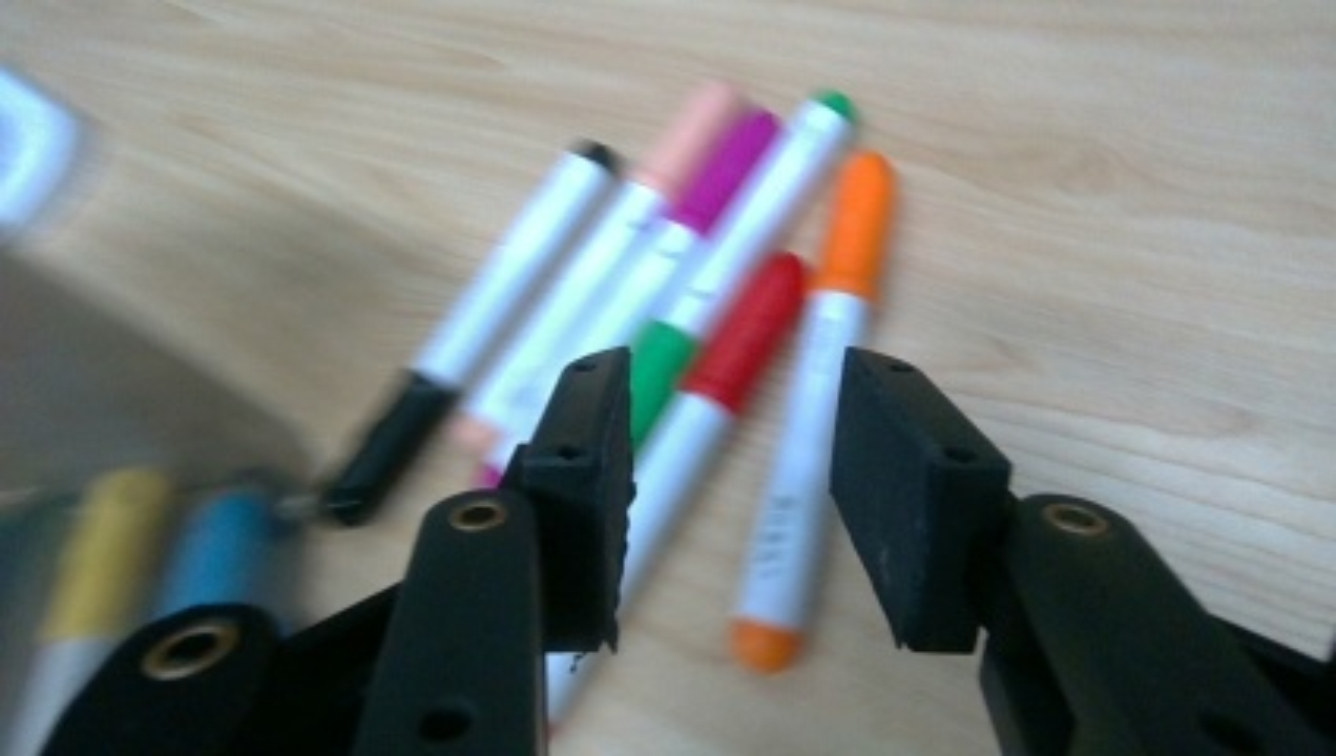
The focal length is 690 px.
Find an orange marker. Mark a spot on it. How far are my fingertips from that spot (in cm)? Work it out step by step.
Where the fingertips would meet: at (721, 417), depth ≈ 11.2 cm
Orange marker: at (773, 609), depth ≈ 14.4 cm
Ahead = object depth - fingertip depth = 14.4 - 11.2 = 3.2 cm
Right of the fingertips ≈ 1.4 cm
Down from the fingertips ≈ 4.2 cm
Straight-line distance = √(ahead² + right² + down²) = √(3.2² + 1.4² + 4.2²) = 5.5 cm
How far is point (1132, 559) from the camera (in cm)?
6.4
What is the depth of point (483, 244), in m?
0.223
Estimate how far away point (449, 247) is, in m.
0.227
